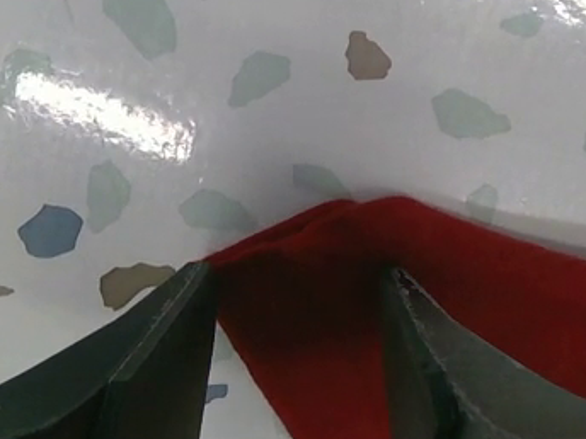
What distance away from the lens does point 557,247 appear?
0.147 m

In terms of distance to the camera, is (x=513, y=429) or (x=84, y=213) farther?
(x=84, y=213)

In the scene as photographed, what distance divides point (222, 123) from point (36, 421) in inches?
3.27

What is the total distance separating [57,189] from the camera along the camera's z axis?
0.495 ft

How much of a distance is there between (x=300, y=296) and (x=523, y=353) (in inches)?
2.10

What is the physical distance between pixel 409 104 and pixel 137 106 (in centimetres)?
5.8

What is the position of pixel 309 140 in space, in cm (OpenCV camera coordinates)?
(0.4, -1.7, 14.2)

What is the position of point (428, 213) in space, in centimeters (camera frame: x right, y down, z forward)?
(3.0, -0.1, 14.5)

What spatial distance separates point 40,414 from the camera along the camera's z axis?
74 mm

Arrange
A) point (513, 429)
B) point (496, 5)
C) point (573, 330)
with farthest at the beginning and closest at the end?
point (573, 330)
point (496, 5)
point (513, 429)

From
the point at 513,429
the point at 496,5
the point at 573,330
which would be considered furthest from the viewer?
the point at 573,330

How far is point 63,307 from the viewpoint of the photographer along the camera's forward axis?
0.533 feet

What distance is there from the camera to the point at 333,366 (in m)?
0.161

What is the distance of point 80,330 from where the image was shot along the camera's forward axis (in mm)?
165

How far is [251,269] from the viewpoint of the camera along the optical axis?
15.2 centimetres

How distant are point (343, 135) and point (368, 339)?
0.050m

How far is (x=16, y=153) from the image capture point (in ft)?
0.487

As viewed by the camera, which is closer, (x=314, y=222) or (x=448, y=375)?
(x=448, y=375)

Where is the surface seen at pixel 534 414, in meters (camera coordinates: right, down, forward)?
(0.026, 0.021, 0.072)

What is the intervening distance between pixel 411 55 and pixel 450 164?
0.025 metres

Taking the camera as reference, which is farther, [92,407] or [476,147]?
[476,147]

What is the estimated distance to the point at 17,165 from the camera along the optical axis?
149 mm
